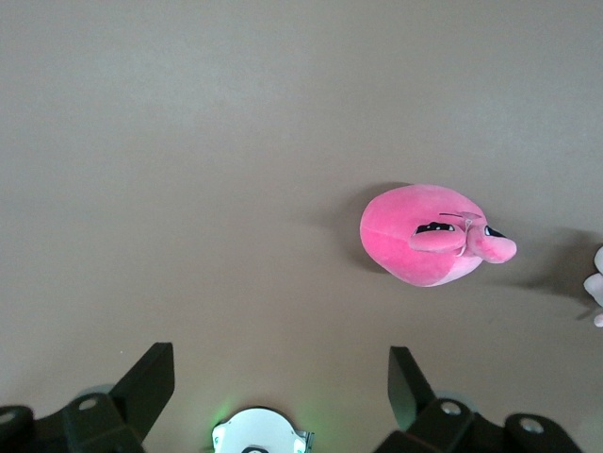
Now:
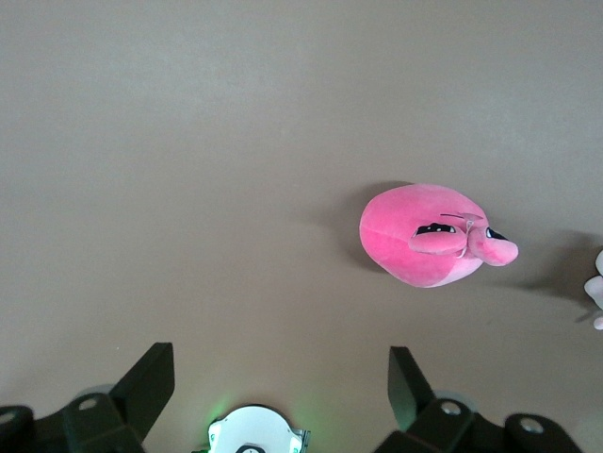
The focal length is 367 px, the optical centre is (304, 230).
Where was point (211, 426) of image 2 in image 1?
[215, 428]
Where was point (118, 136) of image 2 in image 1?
[121, 141]
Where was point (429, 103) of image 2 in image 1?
[426, 105]
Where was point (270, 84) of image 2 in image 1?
[270, 89]
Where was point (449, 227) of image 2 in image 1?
[448, 226]
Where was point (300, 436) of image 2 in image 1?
[303, 438]
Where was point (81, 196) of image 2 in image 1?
[85, 201]
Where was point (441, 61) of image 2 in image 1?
[437, 64]
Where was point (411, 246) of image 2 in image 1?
[411, 245]
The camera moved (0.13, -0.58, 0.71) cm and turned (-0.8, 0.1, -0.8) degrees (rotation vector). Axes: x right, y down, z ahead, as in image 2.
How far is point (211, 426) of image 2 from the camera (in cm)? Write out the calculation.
Match in image 1: (215, 428)
Lens distortion: small
With the camera's turn undone = (215, 428) rotated by (0.8, -0.1, 0.8) degrees = (212, 420)
Shift in y = 420 - 426 = -6 px, too small to triangulate
Estimated depth: about 70.2 cm
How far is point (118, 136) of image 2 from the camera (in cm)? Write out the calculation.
Match in image 1: (121, 141)
Lens distortion: small
With the camera's turn undone = (121, 141) rotated by (0.8, -0.1, 0.8) degrees = (121, 133)
Shift in x = 121 - 118 = 3 px, too small to triangulate
Estimated depth: about 57.1 cm
